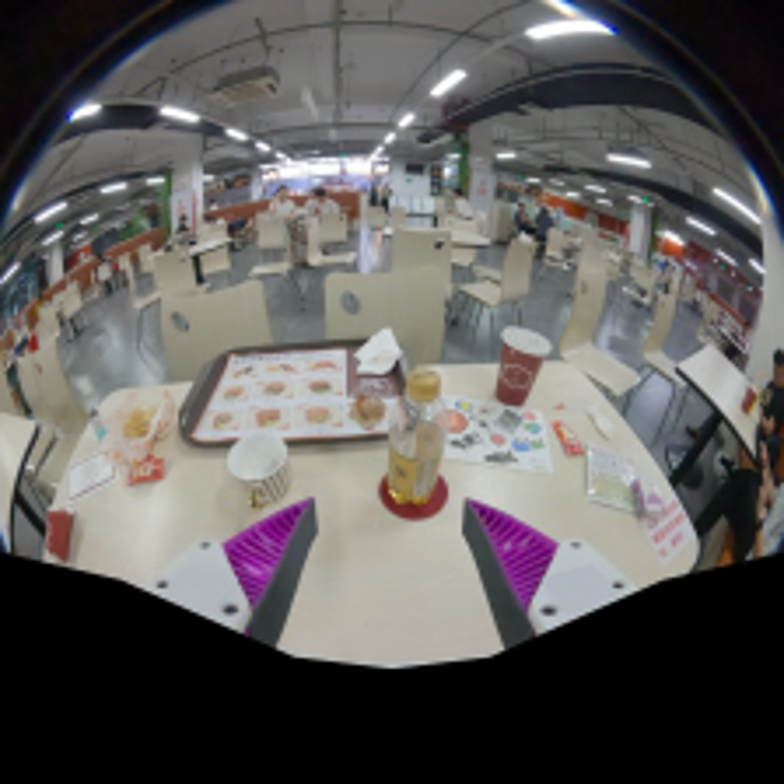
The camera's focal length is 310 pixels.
Which way should the gripper drift, left or right, to bump into the red paper cup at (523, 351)? right
Compared with the right side of the image, does the left side show less or more of the red paper cup? less
